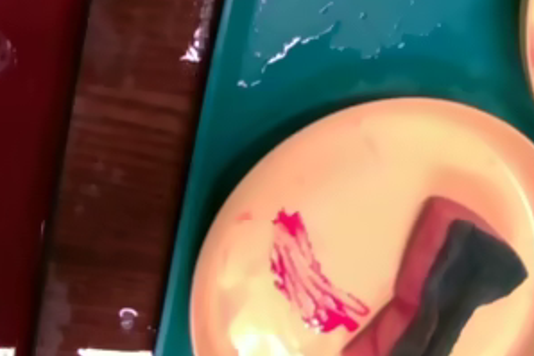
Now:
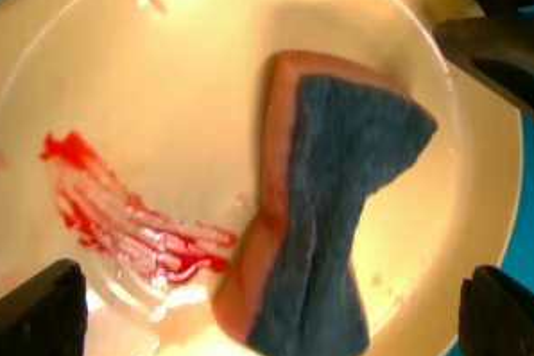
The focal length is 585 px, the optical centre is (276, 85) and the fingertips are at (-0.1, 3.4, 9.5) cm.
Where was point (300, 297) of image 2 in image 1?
out of view
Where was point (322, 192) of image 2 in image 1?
[449, 296]
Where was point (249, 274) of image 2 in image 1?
[381, 338]
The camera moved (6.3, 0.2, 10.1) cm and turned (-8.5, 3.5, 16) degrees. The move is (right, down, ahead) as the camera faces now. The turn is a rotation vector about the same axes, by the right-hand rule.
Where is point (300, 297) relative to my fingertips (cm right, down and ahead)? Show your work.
In image 1: out of view, so can't triangulate
Depth by eye ≈ 17.2 cm
Right of the camera = (x - centre x) · depth / focal length = (300 - 276) · 17.2 / 585 = 0.7 cm
Down from the camera = (y - centre y) · depth / focal length = (297 - 85) · 17.2 / 585 = 6.2 cm
From the fingertips = (right, down, depth) - fingertips = (0.7, 6.2, 17.2) - (-0.1, 3.4, 9.5) = (0.8, 2.8, 7.7) cm
Between the fingers? no
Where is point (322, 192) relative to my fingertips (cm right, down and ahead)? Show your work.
In image 1: (449, 296)
Lens distortion: small
Corrected for the turn = (449, 296) rotated by (8.5, -3.5, -16) degrees = (443, 153)
Shift in x = 443 - 322 = 121 px
Pixels from centre = 443 - 276 = 167 px
Depth = (focal length · move right - pixels from centre · move ahead) / shift = (585 · 6.3 - 167 · 10.1) / 121 = (3685.5 - 1686.7) / 121 = 1998.8 / 121 = 16.5 cm
Right of the camera = (x - centre x) · depth / focal length = (322 - 276) · 16.5 / 585 = 1.3 cm
Down from the camera = (y - centre y) · depth / focal length = (192 - 85) · 16.5 / 585 = 3.0 cm
From the fingertips = (right, down, depth) - fingertips = (1.3, 3.0, 16.5) - (-0.1, 3.4, 9.5) = (1.4, -0.4, 7.0) cm
Between the fingers? no
